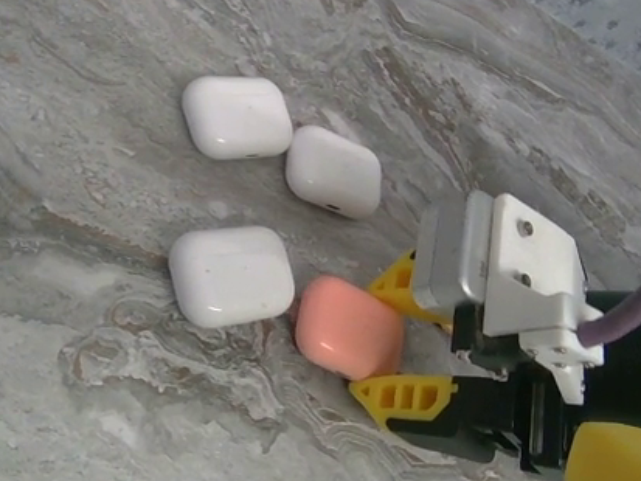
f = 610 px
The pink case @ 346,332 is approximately 4.3 cm in width.
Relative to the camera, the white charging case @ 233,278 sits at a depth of 27.1 cm.
